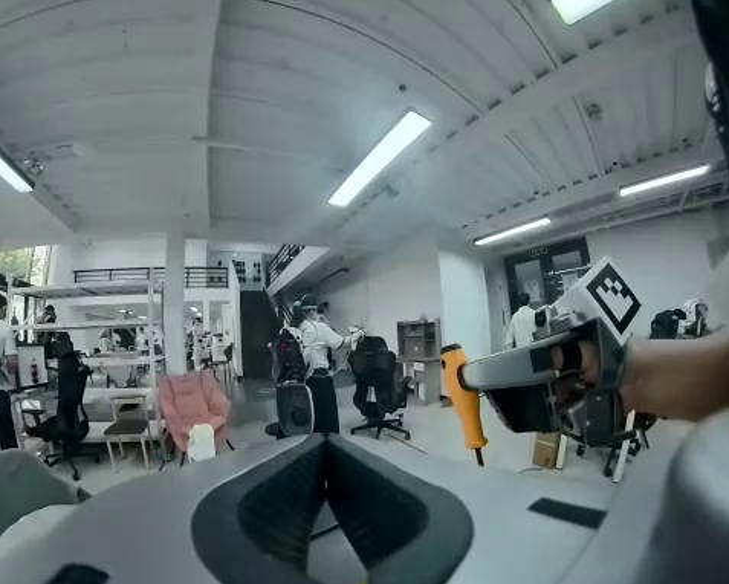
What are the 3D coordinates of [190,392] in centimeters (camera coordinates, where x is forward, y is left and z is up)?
(184.2, 178.8, -102.1)

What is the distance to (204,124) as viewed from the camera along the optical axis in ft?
4.01

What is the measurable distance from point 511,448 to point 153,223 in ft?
16.00

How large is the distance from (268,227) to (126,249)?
19.038ft

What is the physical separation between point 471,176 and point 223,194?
2.93 metres

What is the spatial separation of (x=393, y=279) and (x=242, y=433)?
3.59 m

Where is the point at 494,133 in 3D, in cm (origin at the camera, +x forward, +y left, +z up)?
(174.5, -114.0, 135.8)

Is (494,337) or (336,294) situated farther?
(336,294)

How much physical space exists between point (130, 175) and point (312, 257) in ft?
10.22

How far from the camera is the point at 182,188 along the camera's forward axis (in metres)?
2.01

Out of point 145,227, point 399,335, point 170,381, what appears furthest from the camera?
point 399,335

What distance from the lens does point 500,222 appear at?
3.66m

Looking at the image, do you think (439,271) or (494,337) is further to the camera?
(494,337)

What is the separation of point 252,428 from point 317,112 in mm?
3399

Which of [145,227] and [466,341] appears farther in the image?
[466,341]

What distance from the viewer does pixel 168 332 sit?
6.982ft

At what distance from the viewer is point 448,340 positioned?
3.58 metres

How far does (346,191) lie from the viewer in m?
2.09

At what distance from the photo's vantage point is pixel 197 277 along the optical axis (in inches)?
249.30

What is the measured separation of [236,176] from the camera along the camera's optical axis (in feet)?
6.97

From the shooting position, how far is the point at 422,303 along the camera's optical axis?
12.966 ft

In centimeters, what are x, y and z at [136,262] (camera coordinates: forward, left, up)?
(490.3, 658.5, 110.5)

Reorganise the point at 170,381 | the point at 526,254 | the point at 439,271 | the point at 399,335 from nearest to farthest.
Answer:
the point at 170,381, the point at 439,271, the point at 399,335, the point at 526,254
